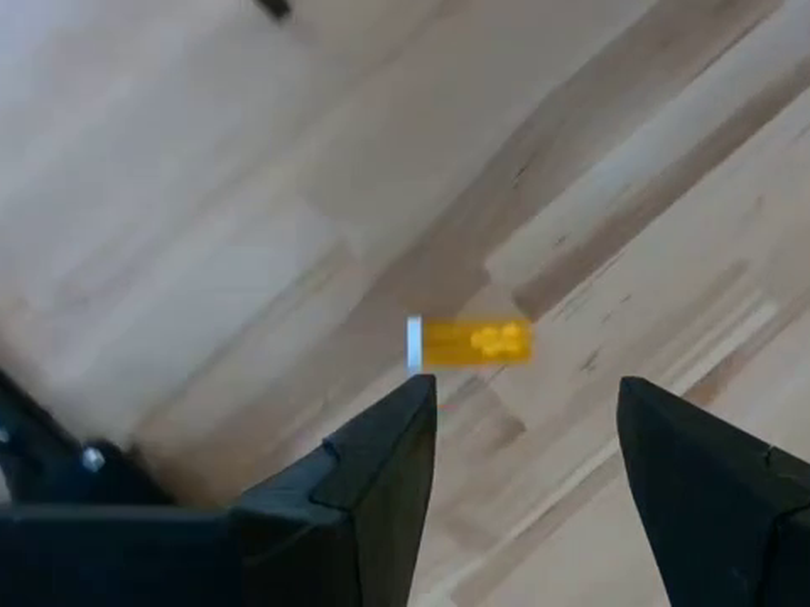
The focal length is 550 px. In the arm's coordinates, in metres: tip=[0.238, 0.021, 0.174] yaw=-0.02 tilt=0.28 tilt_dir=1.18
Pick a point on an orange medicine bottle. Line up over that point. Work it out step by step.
Orange medicine bottle: pixel (471, 343)
Spot straight below the gripper: (472, 314)
Error right in the picture ≈ -0.001 m
Error up in the picture ≈ -0.015 m
Picture right, in the arm's axes = (cos(yaw), sin(yaw)) = (cos(-0.02), sin(-0.02)) = (1.000, -0.020)
Picture up, in the arm's axes = (-sin(yaw), cos(yaw)) = (0.020, 1.000)
Move = error right * picture right + error up * picture up = -0.001 * (1.000, -0.020) + (-0.015) * (0.020, 1.000) = (-0.001, -0.015) m
Target = tip + move = (0.238, 0.021) + (-0.001, -0.015) = (0.237, 0.006) m
Length of the move = sqrt((-0.001)^2 + (-0.015)^2) = 0.015 m
Lined up before the move (within 0.02 m)? 0.015 < 0.02, so yes
